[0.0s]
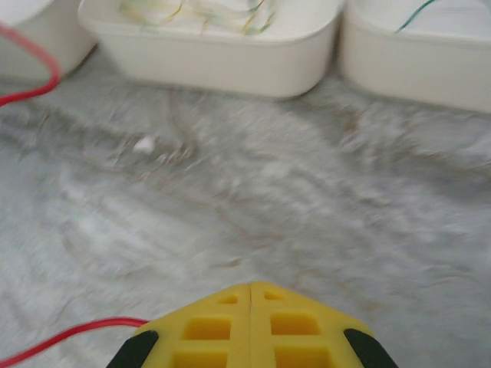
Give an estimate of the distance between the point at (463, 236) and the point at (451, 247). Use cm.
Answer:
1.3
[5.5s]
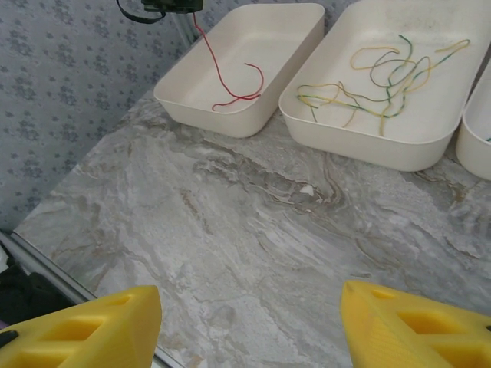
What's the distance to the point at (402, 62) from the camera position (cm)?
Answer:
56.5
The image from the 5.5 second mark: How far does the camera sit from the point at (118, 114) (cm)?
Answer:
81.1
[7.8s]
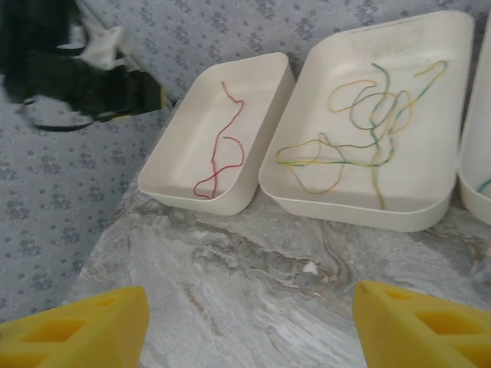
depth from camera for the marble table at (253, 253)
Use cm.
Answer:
48.6
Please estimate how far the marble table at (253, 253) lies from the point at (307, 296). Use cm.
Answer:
11.5
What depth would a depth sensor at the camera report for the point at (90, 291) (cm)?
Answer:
62.2
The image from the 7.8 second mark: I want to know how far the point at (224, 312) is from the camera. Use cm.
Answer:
45.5
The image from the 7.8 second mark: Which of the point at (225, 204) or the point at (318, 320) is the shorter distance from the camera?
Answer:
point at (318, 320)
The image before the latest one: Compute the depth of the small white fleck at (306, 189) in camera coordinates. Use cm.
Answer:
46.6
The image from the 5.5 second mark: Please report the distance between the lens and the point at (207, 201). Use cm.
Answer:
50.8
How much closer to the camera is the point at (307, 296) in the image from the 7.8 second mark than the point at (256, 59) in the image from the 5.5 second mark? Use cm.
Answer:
30.8
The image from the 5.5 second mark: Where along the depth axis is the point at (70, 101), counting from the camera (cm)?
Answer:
69.8
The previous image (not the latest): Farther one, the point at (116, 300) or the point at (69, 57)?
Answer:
point at (69, 57)
